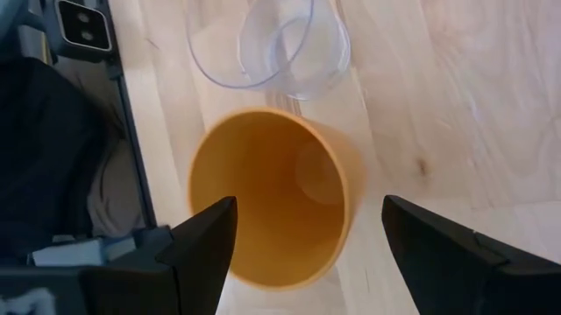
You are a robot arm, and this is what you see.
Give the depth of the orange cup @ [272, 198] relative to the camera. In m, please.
It's 0.186 metres away.
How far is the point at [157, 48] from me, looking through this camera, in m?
I'd say 0.277 metres.
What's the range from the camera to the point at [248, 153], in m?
About 0.158 metres.
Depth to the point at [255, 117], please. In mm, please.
123 millimetres, roughly.
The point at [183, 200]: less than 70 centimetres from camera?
Yes
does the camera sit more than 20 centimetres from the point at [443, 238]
No
